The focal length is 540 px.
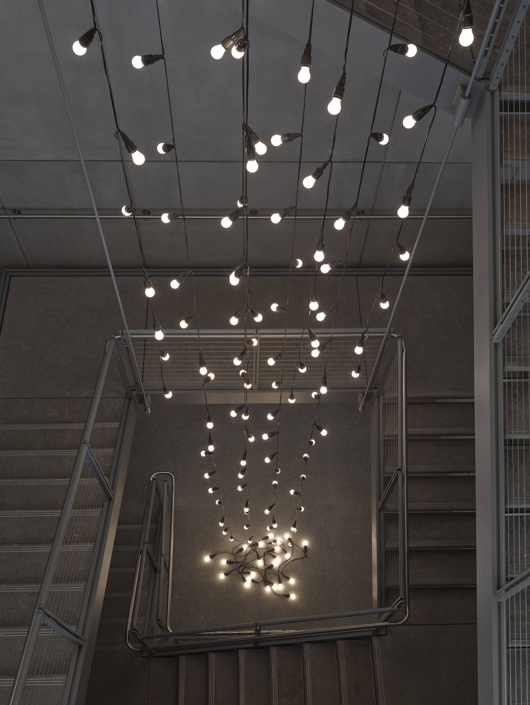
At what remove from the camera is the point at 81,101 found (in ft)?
18.3

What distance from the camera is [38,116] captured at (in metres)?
5.74

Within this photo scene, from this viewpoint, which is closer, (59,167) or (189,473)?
(59,167)

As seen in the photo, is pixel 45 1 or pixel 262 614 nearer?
pixel 45 1

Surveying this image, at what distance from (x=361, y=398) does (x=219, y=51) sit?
442 cm

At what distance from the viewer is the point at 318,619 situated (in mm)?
4773

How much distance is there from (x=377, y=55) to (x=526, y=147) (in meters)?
1.30

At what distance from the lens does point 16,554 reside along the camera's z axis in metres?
4.81

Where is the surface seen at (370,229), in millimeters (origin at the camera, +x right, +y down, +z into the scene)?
(1357, -1595, 6984)

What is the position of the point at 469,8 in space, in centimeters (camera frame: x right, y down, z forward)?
(82, -138, 216)

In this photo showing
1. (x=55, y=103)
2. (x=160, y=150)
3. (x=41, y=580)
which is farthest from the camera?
(x=55, y=103)

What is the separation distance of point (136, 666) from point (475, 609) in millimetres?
3326

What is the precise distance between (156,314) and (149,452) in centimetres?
241

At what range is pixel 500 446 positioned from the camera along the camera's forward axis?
121 inches

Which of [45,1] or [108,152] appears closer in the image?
[45,1]

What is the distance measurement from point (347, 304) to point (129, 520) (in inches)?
169

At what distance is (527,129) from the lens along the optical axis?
3.37m

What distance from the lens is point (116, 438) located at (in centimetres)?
545

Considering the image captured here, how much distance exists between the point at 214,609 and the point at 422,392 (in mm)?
4398

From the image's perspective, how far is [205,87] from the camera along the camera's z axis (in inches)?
218

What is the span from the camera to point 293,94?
5590 millimetres

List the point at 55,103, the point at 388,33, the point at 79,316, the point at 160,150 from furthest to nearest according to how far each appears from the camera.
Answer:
the point at 79,316 > the point at 55,103 > the point at 388,33 > the point at 160,150

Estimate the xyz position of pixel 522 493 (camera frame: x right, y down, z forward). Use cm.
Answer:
(146, 80, 307)
